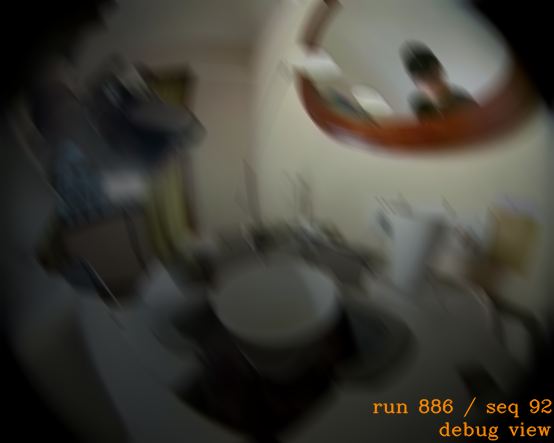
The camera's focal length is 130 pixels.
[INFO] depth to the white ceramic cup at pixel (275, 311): 10 centimetres
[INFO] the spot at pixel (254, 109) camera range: 96 centimetres
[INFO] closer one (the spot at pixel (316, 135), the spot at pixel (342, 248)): the spot at pixel (342, 248)
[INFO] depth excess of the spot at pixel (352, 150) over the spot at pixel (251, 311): 22 centimetres
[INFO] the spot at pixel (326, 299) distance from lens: 9 centimetres
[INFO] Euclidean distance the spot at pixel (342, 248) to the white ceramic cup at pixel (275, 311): 30 centimetres
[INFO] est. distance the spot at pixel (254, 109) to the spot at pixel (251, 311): 144 centimetres
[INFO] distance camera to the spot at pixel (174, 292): 20 centimetres
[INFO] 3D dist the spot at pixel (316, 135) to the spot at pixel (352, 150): 19 centimetres
